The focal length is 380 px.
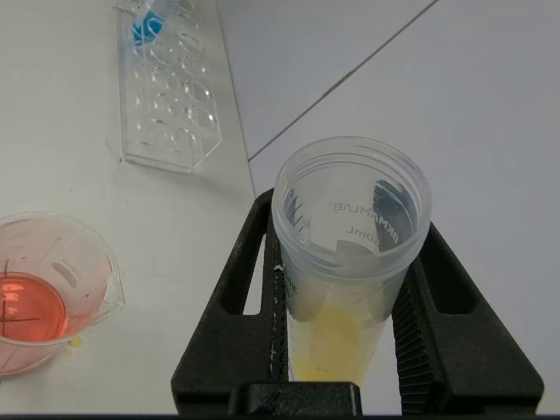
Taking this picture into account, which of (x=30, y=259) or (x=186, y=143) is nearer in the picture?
(x=30, y=259)

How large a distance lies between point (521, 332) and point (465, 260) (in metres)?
0.065

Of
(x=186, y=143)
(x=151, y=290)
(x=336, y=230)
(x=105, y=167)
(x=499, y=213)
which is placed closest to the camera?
(x=336, y=230)

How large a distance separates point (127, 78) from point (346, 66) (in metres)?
0.260

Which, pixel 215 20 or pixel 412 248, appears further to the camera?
pixel 215 20

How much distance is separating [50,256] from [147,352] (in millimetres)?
118

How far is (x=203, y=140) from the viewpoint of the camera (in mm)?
503

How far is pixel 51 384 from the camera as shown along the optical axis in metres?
0.284

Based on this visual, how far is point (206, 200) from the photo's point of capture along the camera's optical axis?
465 mm

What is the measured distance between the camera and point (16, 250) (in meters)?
0.276

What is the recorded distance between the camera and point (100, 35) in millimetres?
472

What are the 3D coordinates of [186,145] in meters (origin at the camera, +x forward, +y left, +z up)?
(0.476, 0.114, 0.079)

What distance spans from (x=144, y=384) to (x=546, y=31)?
0.427 meters

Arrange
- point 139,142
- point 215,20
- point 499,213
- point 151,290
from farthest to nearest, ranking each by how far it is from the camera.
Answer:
point 215,20, point 139,142, point 151,290, point 499,213

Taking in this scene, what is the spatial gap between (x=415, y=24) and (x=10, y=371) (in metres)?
0.443

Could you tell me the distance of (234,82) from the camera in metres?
0.599

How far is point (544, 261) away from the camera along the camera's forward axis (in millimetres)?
259

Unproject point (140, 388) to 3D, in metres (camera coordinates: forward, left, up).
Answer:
(0.322, 0.116, -0.150)

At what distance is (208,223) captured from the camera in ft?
1.483

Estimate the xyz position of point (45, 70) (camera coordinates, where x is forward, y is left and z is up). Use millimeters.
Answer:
(399, 237, 141)

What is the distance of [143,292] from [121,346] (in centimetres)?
5.2

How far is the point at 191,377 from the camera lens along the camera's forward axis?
6.9 cm

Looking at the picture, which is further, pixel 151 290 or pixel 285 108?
pixel 285 108
